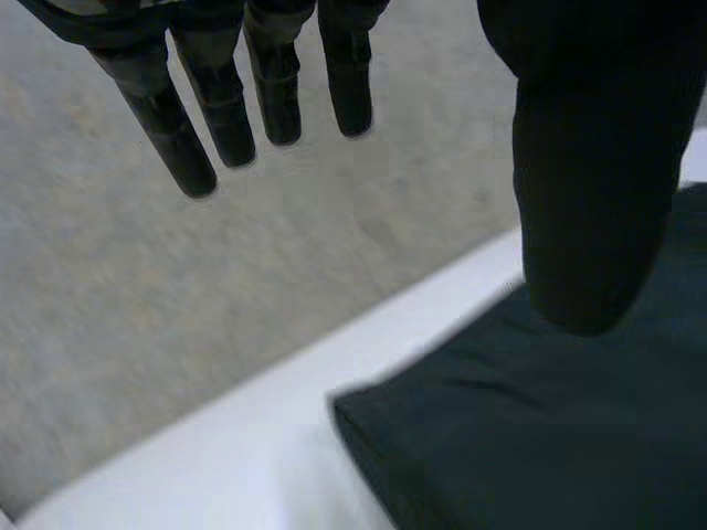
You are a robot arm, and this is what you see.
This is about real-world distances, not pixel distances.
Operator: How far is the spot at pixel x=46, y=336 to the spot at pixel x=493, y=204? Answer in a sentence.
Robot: The 3D distance between the spot at pixel x=46, y=336 and the spot at pixel x=493, y=204 comes to 66.2 centimetres.
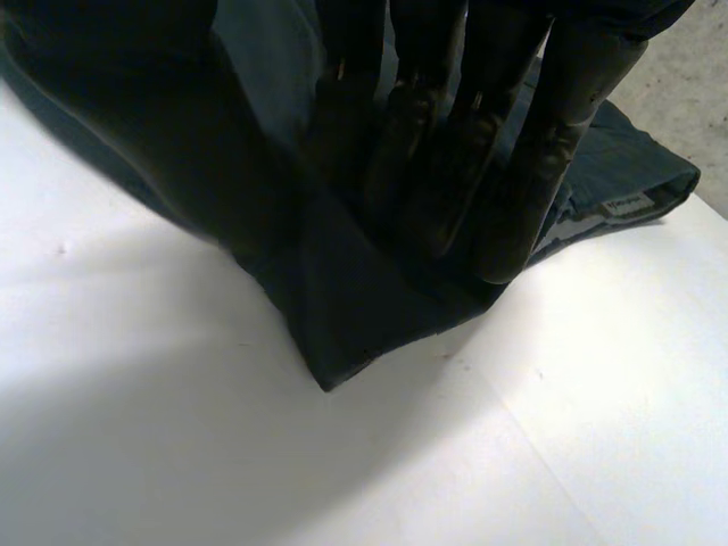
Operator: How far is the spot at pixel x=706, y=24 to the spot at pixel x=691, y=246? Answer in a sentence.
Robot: The 3D distance between the spot at pixel x=706, y=24 and the spot at pixel x=691, y=246 comes to 27.3 centimetres.
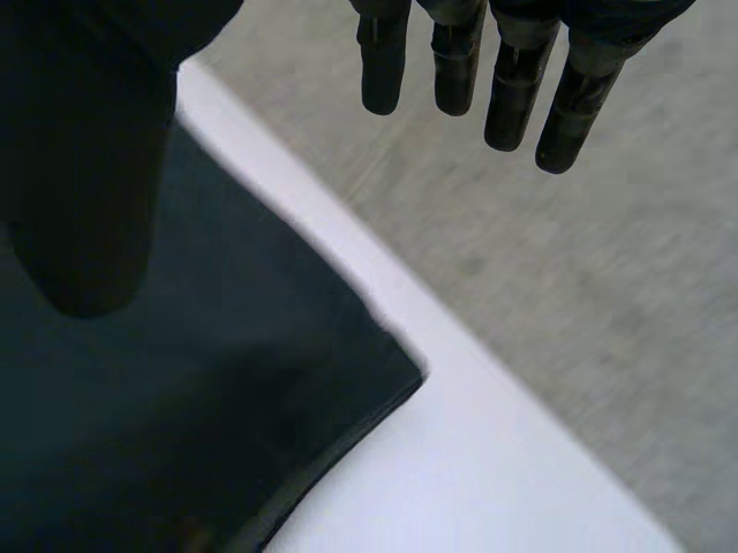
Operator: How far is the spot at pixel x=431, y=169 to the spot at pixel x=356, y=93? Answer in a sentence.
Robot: The 3D distance between the spot at pixel x=431, y=169 and the spot at pixel x=356, y=93 comes to 16.5 centimetres.
